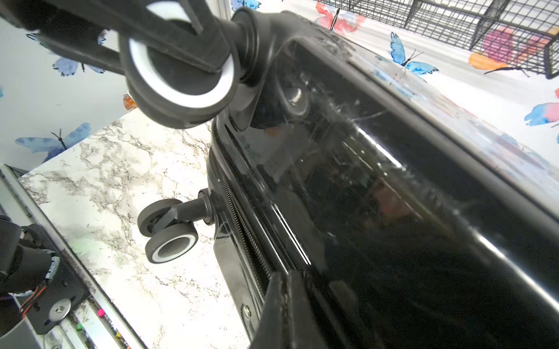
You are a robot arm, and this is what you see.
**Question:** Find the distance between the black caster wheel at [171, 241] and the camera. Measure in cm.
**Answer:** Close to 20.7 cm.

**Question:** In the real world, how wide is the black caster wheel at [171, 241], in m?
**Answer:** 0.035 m or so.

